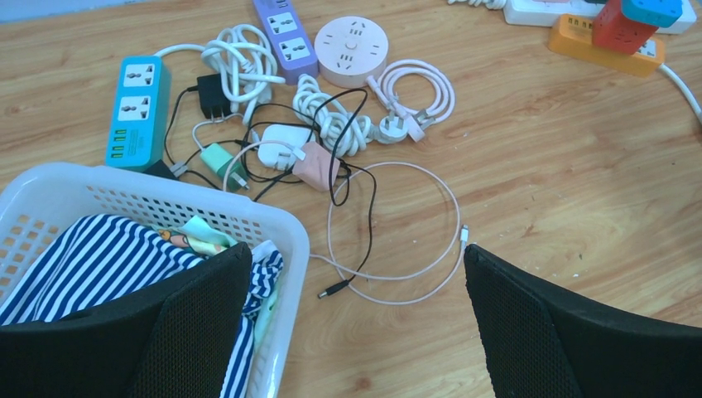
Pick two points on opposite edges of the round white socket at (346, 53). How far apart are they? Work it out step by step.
Actual size: about 9.7 cm
Opposite edges: (319, 60), (388, 43)
Apparent size = sqrt((388 - 319)^2 + (60 - 43)^2) = 71 px
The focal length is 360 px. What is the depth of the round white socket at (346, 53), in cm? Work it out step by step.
Distance from the camera = focal length * actual size / apparent size = 360 * 9.7 / 71 = 49.2 cm
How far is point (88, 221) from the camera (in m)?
0.329
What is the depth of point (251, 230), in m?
0.329
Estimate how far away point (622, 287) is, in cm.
41.6
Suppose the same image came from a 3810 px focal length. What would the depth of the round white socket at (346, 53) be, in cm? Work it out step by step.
Distance from the camera = focal length * actual size / apparent size = 3810 * 9.7 / 71 = 520.5 cm
